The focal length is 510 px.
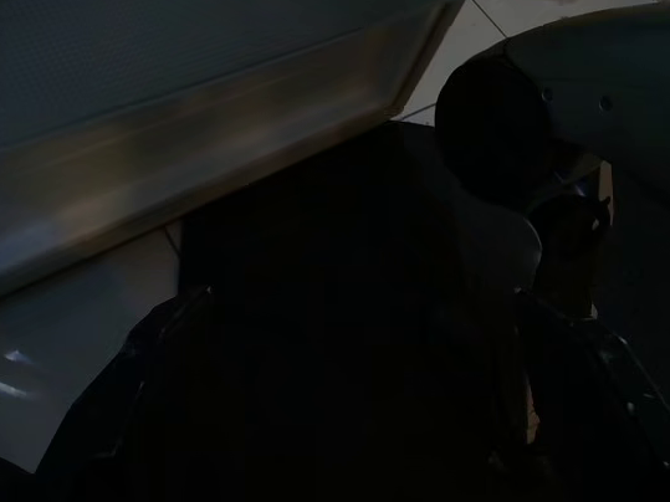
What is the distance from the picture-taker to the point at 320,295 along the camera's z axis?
0.522 metres

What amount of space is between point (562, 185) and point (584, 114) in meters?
0.077

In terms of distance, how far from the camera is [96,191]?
444mm

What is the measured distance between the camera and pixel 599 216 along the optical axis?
329 mm

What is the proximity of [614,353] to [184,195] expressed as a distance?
46.1cm

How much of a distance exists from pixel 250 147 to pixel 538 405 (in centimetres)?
44.0

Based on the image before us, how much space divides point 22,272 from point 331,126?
32.8 centimetres

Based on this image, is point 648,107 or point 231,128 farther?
point 231,128

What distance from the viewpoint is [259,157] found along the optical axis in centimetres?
51.2

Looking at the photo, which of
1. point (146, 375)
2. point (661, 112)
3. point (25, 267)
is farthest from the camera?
point (25, 267)

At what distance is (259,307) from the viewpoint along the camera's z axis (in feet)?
1.654

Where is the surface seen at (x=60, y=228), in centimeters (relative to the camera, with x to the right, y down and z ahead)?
(-24.9, -2.1, 45.4)

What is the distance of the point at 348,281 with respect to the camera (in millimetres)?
535

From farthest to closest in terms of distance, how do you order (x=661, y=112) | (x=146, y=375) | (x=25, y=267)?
(x=25, y=267)
(x=661, y=112)
(x=146, y=375)

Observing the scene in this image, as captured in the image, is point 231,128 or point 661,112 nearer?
point 661,112

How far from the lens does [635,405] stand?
73 mm

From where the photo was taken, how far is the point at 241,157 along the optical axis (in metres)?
0.501

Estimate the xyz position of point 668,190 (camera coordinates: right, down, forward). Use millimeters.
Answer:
(140, -25, 212)

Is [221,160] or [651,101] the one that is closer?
[651,101]

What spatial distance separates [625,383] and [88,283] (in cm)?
49.4

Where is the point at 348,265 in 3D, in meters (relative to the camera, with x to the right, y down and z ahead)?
(0.015, 0.015, 0.542)

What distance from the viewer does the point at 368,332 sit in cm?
51.5
